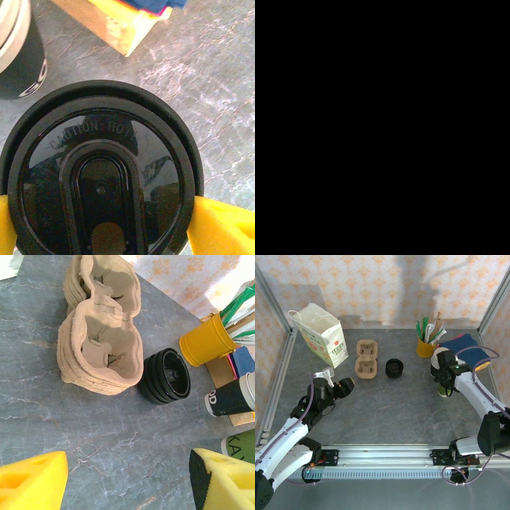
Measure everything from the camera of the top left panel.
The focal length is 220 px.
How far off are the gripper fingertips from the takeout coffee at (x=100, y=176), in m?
0.019m
